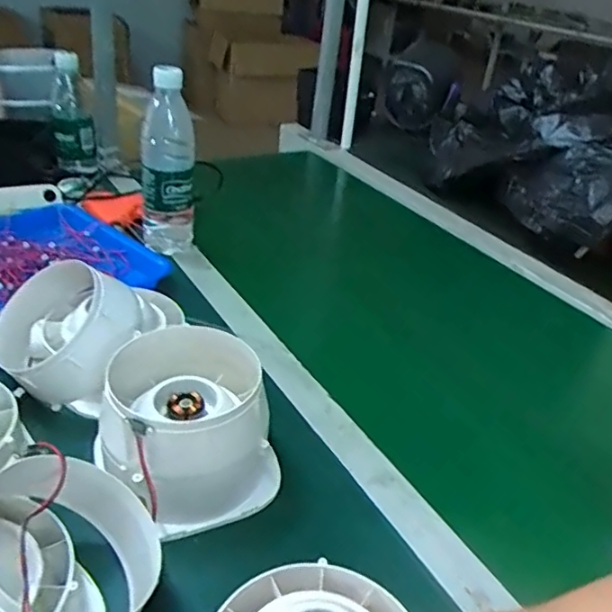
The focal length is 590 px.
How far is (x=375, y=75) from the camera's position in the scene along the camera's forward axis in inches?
50.32

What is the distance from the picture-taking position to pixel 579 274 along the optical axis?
92.7 centimetres

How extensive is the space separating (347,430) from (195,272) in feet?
1.05

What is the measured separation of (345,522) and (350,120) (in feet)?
2.99

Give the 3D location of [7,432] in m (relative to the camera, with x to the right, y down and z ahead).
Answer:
(-0.217, 0.092, 0.431)

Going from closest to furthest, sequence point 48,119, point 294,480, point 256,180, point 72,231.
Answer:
point 294,480, point 72,231, point 48,119, point 256,180

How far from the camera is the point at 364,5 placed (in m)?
1.08

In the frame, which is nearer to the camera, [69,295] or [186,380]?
[186,380]

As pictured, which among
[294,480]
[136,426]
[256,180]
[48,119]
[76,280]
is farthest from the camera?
[256,180]

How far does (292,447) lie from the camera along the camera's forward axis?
0.47m

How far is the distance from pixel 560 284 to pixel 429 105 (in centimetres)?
59.6

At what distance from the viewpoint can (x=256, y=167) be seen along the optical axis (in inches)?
46.81

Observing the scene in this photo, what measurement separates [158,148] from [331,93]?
0.56 m

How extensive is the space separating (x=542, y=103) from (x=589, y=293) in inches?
11.35

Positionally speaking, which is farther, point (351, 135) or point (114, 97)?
point (351, 135)

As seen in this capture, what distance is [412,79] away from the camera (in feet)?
4.10

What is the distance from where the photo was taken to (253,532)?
0.46 metres

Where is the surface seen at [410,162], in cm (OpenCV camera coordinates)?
(18.7, -25.6, 105.2)

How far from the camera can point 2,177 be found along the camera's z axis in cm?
85.4

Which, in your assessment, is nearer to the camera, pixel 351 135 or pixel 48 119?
pixel 48 119

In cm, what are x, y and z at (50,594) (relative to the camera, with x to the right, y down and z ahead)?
(-14.7, 16.6, 34.0)

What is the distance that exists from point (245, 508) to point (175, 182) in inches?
16.85

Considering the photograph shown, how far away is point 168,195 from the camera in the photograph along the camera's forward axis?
73.6 cm
